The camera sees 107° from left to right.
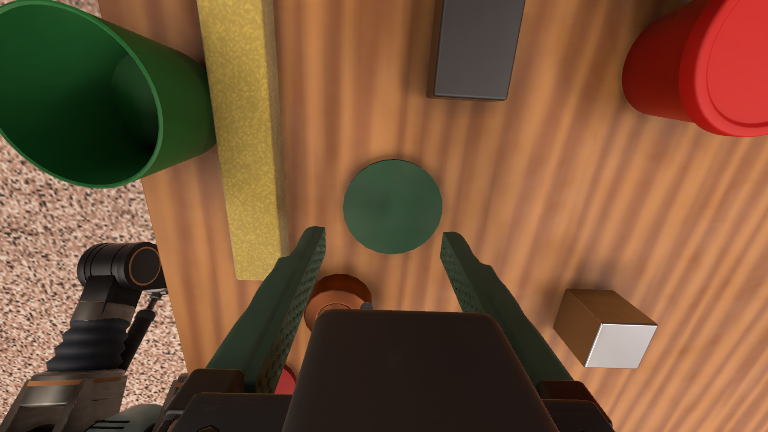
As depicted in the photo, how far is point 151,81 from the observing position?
12.8 cm

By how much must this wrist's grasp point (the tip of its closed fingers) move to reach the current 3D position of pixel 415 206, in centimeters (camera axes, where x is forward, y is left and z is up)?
(4.9, -2.4, 2.3)

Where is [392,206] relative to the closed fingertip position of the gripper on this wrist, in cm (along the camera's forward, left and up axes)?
(4.9, -0.7, 2.3)

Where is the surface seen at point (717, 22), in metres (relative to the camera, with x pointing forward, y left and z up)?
(0.133, -0.155, 0.090)

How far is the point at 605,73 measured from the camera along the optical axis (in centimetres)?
19.4

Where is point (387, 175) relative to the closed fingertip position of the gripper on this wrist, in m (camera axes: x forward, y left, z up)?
(0.041, -0.003, 0.045)

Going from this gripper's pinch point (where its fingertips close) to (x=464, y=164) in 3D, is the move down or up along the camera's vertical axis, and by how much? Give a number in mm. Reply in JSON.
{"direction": "up", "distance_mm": 54}

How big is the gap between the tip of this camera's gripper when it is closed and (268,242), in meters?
0.094

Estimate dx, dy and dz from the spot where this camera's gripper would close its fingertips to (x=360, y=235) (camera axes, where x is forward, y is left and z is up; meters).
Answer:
(0.057, 0.018, 0.000)

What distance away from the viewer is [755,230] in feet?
0.779

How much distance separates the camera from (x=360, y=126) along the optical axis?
0.203 meters

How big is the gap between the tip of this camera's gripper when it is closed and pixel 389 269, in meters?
0.082

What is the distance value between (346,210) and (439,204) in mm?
71

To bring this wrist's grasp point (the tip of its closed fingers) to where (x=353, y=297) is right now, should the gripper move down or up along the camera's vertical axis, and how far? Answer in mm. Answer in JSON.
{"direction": "down", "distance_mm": 49}

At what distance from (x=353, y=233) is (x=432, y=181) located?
7.3cm

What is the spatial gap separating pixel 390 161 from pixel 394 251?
7.2 centimetres

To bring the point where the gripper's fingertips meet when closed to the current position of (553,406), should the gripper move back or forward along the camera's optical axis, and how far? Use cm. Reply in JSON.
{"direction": "back", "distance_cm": 11.1}

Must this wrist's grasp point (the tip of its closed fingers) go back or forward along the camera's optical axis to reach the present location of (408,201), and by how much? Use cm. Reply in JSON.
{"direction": "forward", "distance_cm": 4.8}

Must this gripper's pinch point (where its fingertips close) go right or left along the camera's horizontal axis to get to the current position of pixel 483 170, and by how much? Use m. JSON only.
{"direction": "right", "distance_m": 0.075}

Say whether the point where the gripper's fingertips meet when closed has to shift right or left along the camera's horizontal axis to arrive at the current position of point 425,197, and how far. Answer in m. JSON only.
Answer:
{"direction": "right", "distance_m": 0.031}
